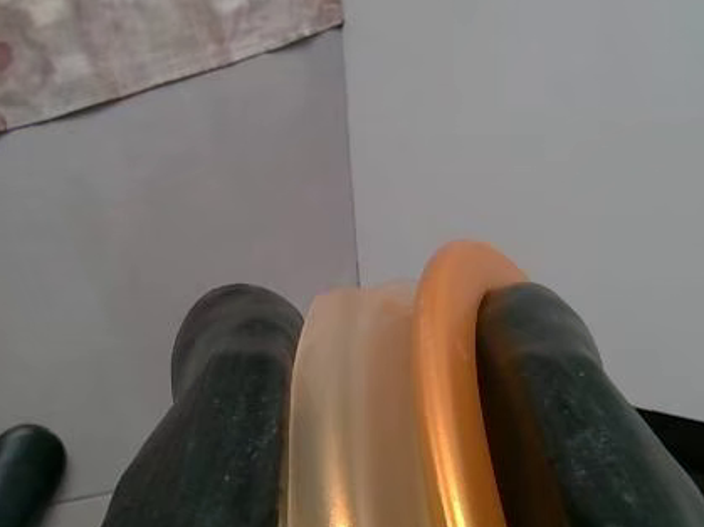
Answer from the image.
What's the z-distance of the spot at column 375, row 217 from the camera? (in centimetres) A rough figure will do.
69 centimetres
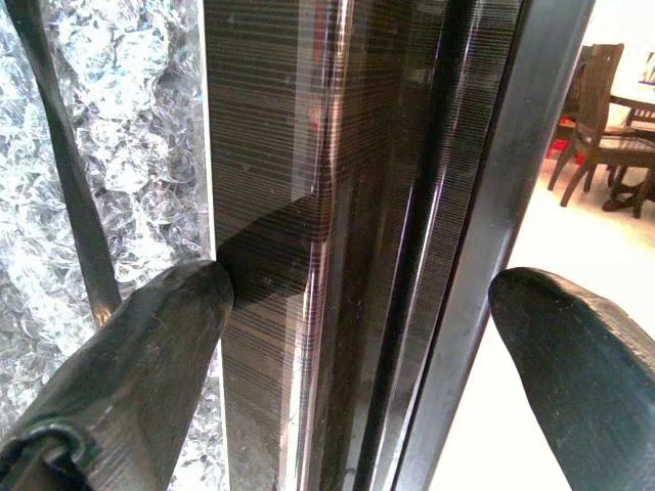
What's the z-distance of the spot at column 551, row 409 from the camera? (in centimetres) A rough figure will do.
8 centimetres
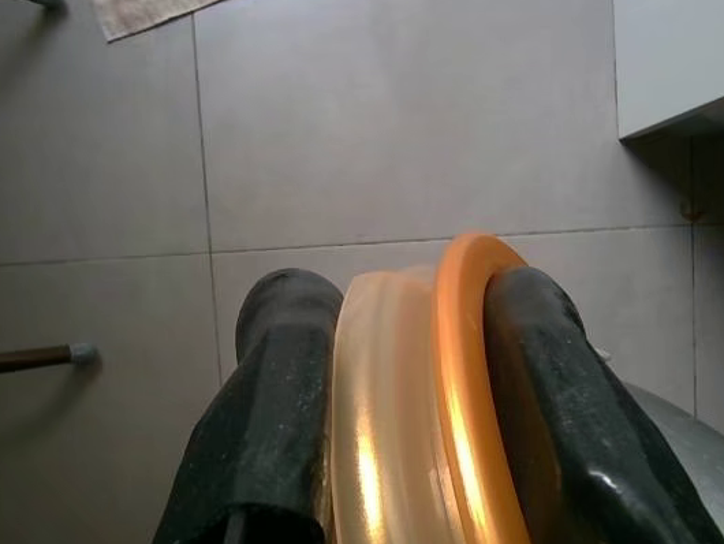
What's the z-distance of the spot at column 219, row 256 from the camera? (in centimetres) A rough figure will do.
67 centimetres
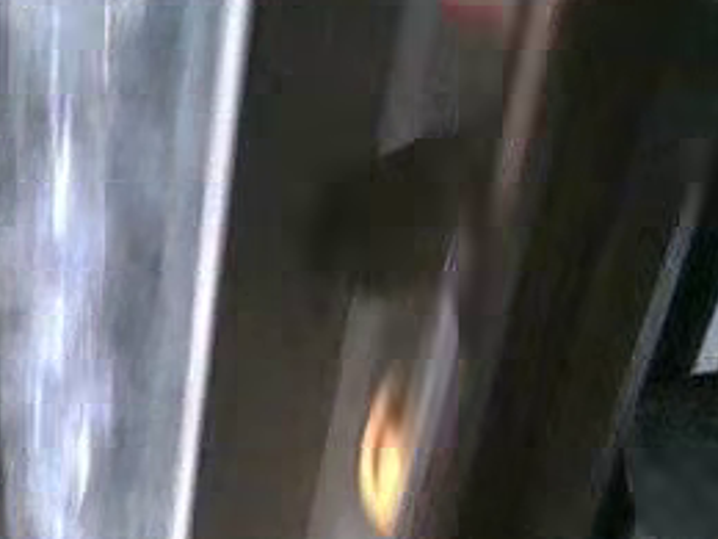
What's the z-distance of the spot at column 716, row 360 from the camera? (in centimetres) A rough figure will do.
11 centimetres
